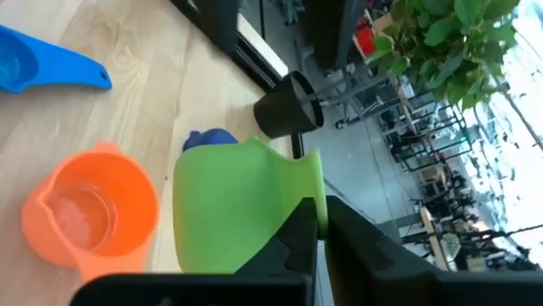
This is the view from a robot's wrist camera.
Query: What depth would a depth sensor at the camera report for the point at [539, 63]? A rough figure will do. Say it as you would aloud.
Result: three hundred sixty-three centimetres
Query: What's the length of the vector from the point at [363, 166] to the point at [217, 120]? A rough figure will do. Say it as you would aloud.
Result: four hundred fifteen centimetres
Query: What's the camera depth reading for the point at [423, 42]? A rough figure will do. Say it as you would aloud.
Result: thirty-eight centimetres
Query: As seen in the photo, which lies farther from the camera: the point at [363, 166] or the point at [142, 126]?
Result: the point at [363, 166]
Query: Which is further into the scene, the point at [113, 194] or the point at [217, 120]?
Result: the point at [217, 120]
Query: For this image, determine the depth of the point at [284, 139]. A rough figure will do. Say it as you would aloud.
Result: sixty-three centimetres
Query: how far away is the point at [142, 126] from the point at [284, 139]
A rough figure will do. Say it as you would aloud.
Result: thirty-three centimetres
